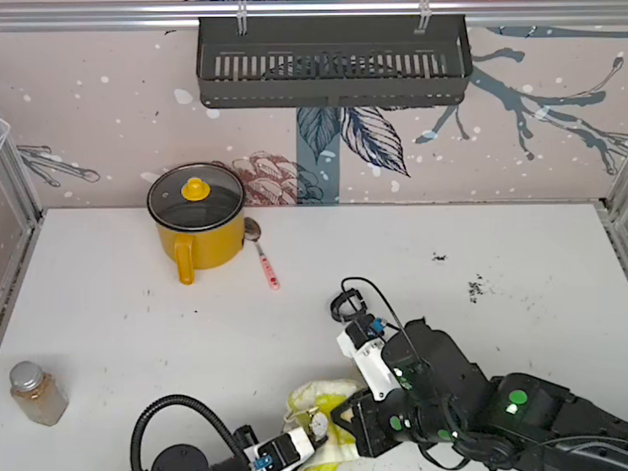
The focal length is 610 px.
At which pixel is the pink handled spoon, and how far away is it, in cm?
(253, 228), 118.5 cm
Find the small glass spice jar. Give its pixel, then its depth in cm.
(37, 391), 88.1 cm
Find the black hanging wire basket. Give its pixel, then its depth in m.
(422, 59), 0.953 m
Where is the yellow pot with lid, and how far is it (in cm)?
(198, 220), 105.0 cm
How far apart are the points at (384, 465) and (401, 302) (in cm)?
30.9
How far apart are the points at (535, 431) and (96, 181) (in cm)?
97.1
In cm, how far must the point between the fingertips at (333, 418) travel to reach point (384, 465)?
18.9
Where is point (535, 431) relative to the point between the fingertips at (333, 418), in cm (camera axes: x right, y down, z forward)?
15.8, -4.8, -23.3
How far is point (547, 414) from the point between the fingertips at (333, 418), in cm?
29.1
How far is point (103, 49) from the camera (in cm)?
101.2
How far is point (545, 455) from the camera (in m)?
0.52
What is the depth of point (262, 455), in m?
0.62
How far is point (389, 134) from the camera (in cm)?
115.5
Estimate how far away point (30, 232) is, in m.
1.26
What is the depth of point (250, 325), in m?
1.07
